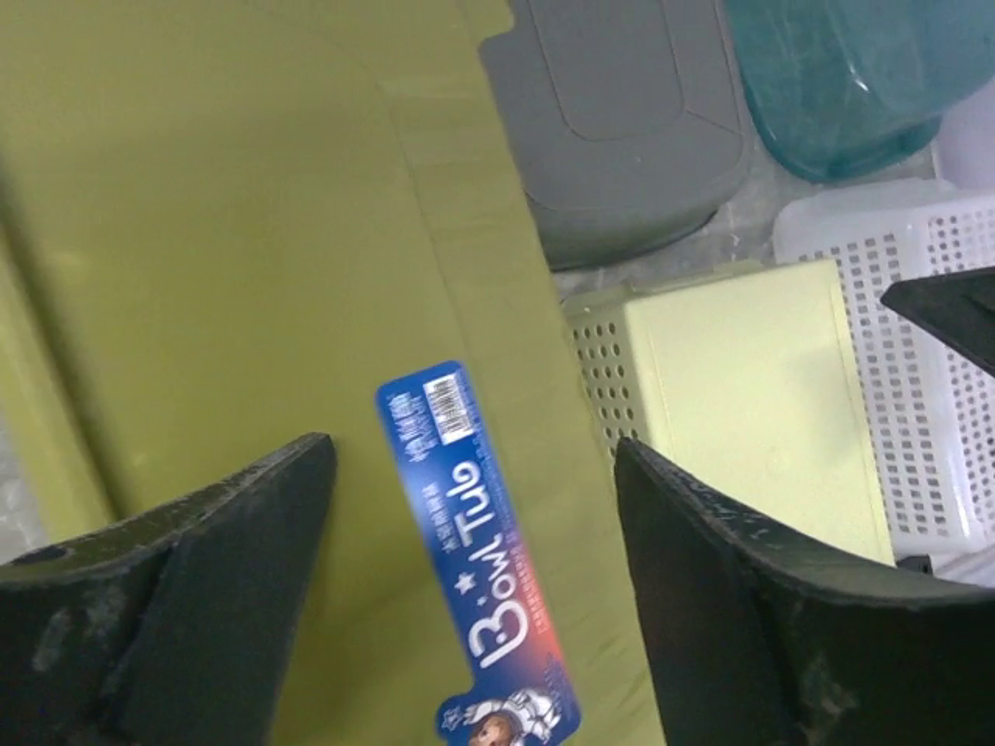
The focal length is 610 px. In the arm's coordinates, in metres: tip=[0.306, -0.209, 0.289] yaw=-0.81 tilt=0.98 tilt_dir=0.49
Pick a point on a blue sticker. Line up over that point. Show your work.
Blue sticker: pixel (520, 703)
Going straight down, the gripper lands at: (467, 448)
Error right in the picture ≈ 0.015 m
Error up in the picture ≈ -0.074 m
Picture right, in the arm's axes = (cos(yaw), sin(yaw)) = (cos(-0.81), sin(-0.81)) = (0.689, -0.724)
Picture up, in the arm's axes = (-sin(yaw), cos(yaw)) = (0.724, 0.689)
Move = error right · picture right + error up · picture up = 0.015 · (0.689, -0.724) + (-0.074) · (0.724, 0.689) = (-0.043, -0.062) m
New position = tip + move = (0.306, -0.209) + (-0.043, -0.062) = (0.263, -0.271) m
Distance to move = √((-0.043)² + (-0.062)²) = 0.075 m
Already lined up (within 0.02 m)? 0.075 ≥ 0.02, so no
